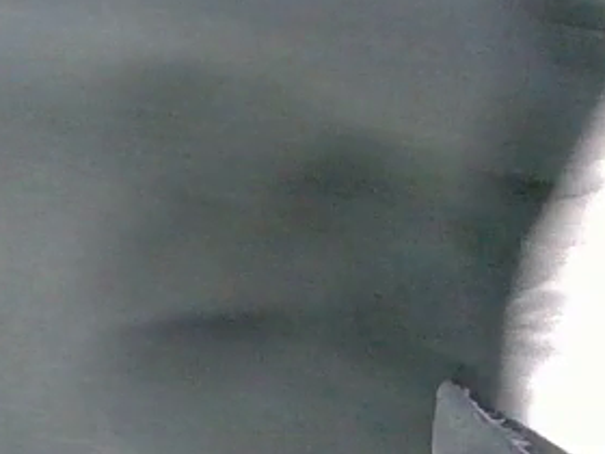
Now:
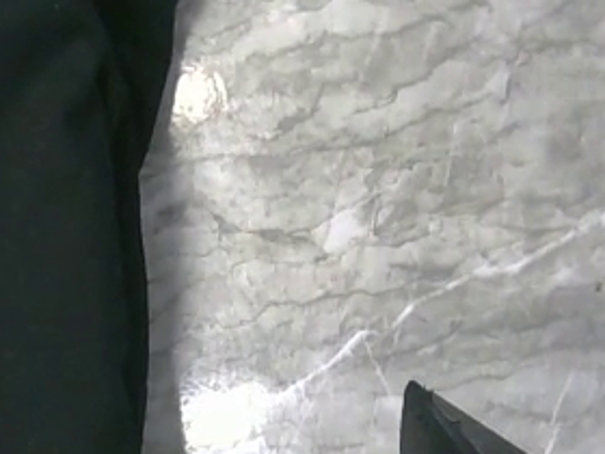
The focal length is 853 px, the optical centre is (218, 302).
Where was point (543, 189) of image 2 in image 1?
out of view
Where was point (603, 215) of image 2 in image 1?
out of view
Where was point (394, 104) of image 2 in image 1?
out of view
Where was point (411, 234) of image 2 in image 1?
out of view
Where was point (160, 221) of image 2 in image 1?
out of view
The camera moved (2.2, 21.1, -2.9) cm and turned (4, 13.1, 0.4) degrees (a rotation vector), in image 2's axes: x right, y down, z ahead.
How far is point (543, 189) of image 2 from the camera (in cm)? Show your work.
In image 1: out of view, so can't triangulate
Estimated depth ≈ 22.1 cm
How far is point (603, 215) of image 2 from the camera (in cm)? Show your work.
In image 1: out of view, so can't triangulate
Estimated depth ≈ 21.9 cm
